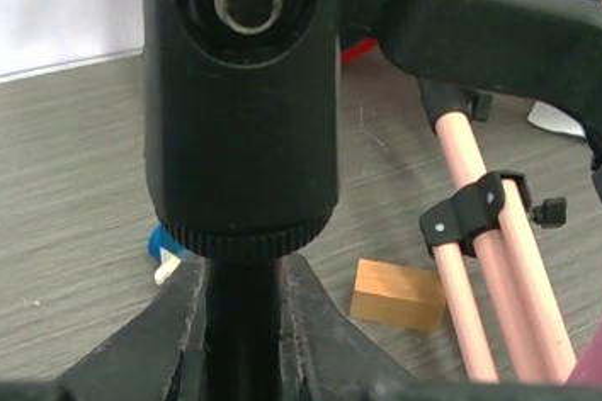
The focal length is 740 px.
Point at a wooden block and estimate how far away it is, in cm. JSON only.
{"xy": [397, 298], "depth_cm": 40.1}
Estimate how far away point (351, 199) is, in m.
0.493
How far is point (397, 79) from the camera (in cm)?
60.2
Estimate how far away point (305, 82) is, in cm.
7.7
